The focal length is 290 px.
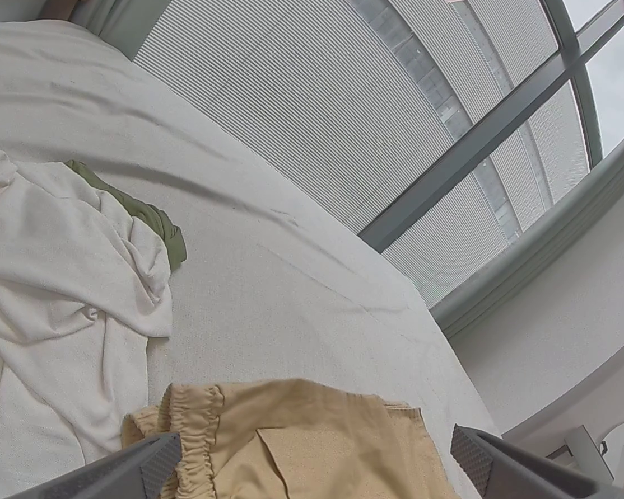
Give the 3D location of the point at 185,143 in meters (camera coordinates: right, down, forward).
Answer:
(-0.271, -0.235, 0.589)

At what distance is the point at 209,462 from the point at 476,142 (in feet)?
5.252

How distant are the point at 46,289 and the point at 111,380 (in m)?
0.069

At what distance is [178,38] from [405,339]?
1250mm

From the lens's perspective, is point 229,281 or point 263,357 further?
point 229,281

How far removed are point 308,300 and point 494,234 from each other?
1.579 metres

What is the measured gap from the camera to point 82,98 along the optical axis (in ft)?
1.307

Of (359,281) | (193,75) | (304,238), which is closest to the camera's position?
(304,238)

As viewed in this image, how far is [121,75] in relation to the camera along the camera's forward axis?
0.613 m

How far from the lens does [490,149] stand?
50.28 inches

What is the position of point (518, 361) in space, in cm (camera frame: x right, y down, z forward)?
(136.6, 69.2, 155.6)

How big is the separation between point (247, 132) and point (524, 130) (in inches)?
53.75

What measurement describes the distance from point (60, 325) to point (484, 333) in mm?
2216

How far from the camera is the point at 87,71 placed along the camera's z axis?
482 millimetres

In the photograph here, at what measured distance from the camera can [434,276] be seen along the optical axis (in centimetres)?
168.3

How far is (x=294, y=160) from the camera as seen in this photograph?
4.061ft

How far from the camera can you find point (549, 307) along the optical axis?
157.2 cm

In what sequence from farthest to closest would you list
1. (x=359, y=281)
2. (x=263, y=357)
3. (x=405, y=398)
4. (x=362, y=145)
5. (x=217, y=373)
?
(x=362, y=145) → (x=359, y=281) → (x=405, y=398) → (x=263, y=357) → (x=217, y=373)

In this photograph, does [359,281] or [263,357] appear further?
[359,281]

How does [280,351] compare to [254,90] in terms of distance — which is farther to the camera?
[254,90]

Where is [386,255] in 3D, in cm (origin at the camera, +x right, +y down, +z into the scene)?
(39.7, 3.0, 152.7)

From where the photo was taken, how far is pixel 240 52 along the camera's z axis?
954 millimetres

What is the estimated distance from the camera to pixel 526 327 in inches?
63.84
